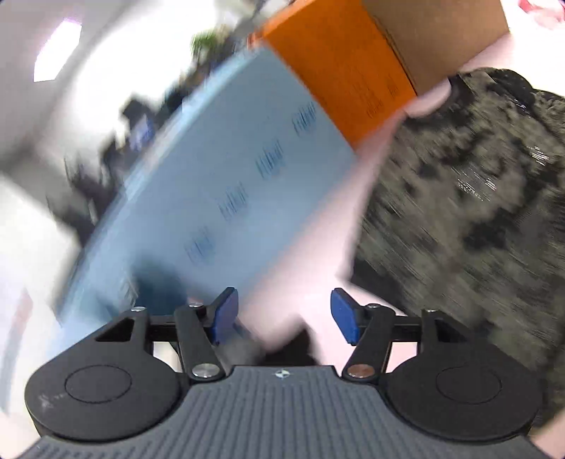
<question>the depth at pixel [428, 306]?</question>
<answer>It's roughly 226 millimeters from the lens.</answer>
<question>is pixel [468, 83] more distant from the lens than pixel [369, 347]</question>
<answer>Yes</answer>
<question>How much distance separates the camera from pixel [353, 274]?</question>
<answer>About 305 millimeters from the camera.</answer>
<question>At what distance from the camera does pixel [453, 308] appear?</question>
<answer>205 millimeters from the camera.</answer>
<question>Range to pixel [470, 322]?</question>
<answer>About 185 millimeters from the camera.</answer>
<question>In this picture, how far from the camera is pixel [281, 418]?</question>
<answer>Maybe 46 millimeters.</answer>
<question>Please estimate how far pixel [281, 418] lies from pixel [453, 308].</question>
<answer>I'd say 229 millimeters.</answer>
